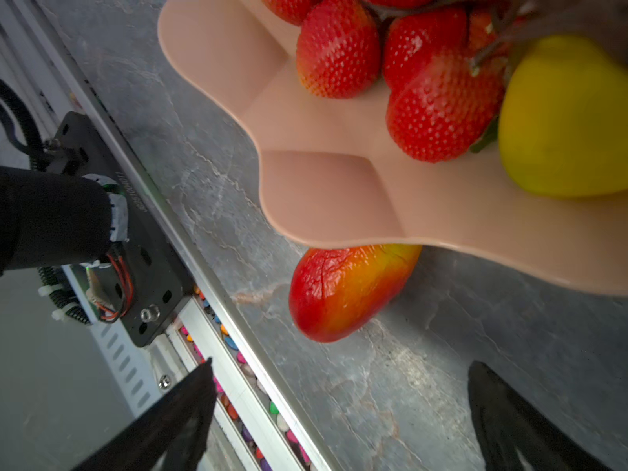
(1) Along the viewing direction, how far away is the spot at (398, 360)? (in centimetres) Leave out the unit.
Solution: 14.4
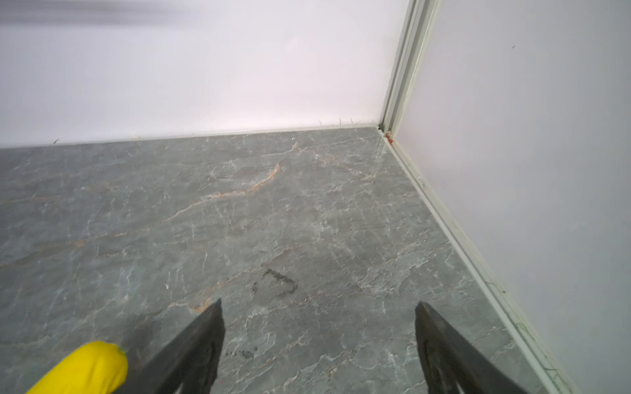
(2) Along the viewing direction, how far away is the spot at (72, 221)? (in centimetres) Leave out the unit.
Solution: 28.6
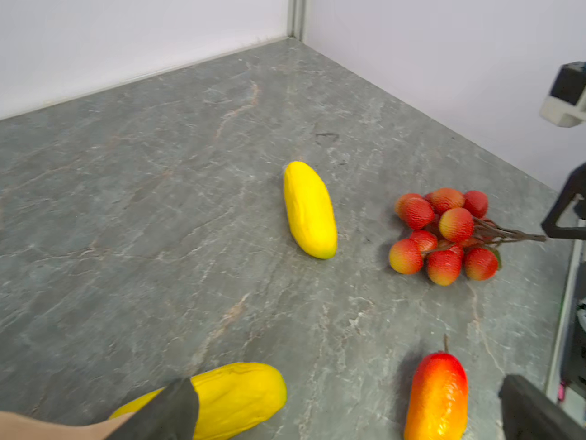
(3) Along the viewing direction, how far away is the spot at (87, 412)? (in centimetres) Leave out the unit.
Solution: 26.6
